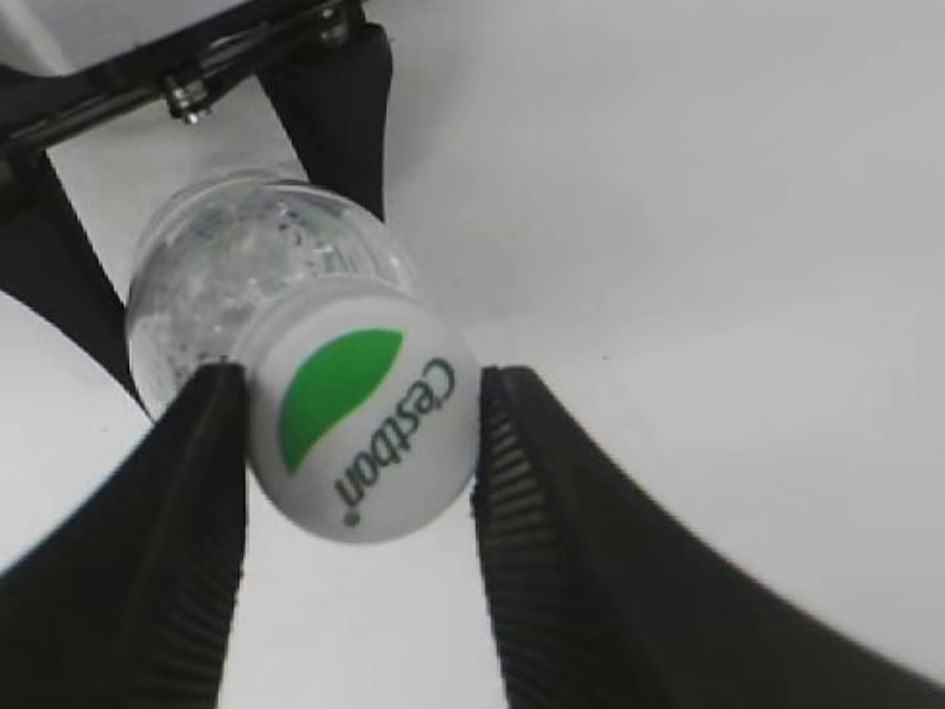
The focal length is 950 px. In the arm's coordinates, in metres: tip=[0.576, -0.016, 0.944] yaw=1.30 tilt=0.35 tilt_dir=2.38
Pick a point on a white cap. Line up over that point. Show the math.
White cap: pixel (362, 435)
Spot straight below the gripper: (366, 440)
Offset right in the image ~ -0.003 m
Offset up in the image ~ 0.004 m
Image right, in the arm's axes = (cos(yaw), sin(yaw)) = (cos(1.30), sin(1.30)) = (0.267, 0.964)
Image up, in the arm's axes = (-sin(yaw), cos(yaw)) = (-0.964, 0.267)
Move = offset right * image right + offset up * image up = -0.003 * (0.267, 0.964) + 0.004 * (-0.964, 0.267) = (-0.005, -0.002) m
Target = tip + move = (0.576, -0.016) + (-0.005, -0.002) = (0.571, -0.018) m
Distance to move = sqrt((-0.005)**2 + (-0.002)**2) = 0.005 m
Already lined up (within 0.02 m)? 0.005 < 0.02, so yes
